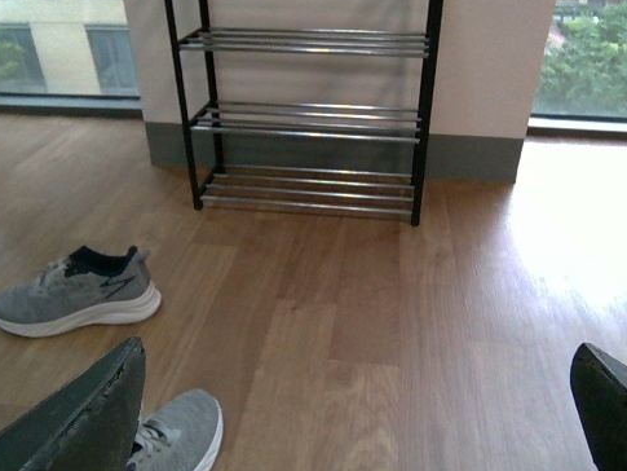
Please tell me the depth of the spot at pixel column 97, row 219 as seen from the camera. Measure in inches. approx. 44 in
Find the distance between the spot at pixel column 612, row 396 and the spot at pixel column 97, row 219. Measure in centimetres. approx. 117 cm
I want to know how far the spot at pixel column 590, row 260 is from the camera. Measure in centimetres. approx. 99 cm
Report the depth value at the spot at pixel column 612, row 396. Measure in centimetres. approx. 8 cm
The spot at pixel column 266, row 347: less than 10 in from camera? no
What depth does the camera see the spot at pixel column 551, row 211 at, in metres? approx. 1.16 m
